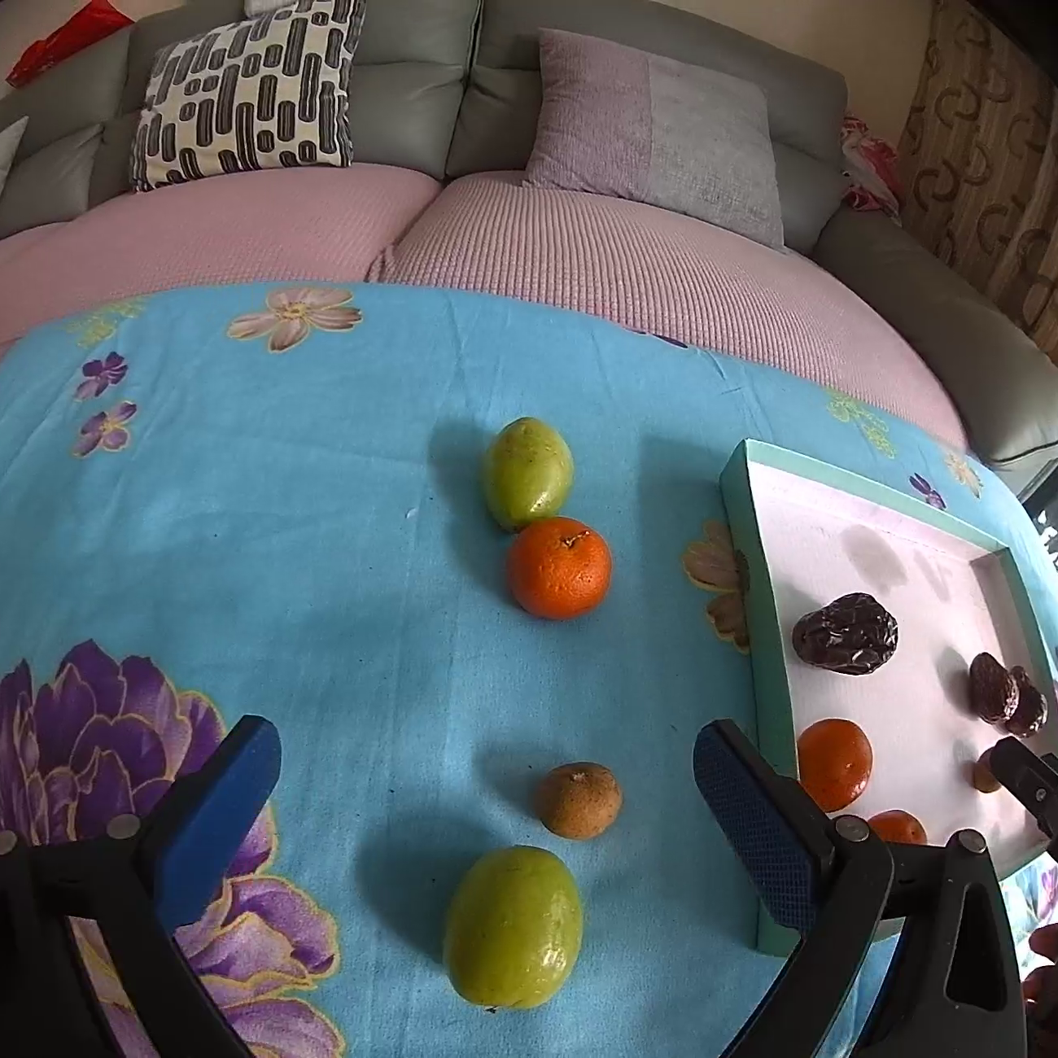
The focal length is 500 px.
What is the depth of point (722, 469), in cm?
24.7
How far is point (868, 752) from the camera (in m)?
0.134
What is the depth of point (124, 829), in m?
0.061
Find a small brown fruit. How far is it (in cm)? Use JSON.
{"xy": [580, 798], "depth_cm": 13.3}
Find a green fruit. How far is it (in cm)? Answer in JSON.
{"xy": [513, 938], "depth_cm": 10.1}
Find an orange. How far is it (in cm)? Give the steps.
Position in the image: (557, 560)
Endpoints: (507, 568), (610, 568)
Size in the image = 610 - 507 = 103 px
Actual size ≈ 3.7 cm
Distance = focal length × actual size / size in the image = 500 × 3.7 / 103 = 18.0 cm
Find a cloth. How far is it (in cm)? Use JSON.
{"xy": [200, 509], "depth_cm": 19.1}
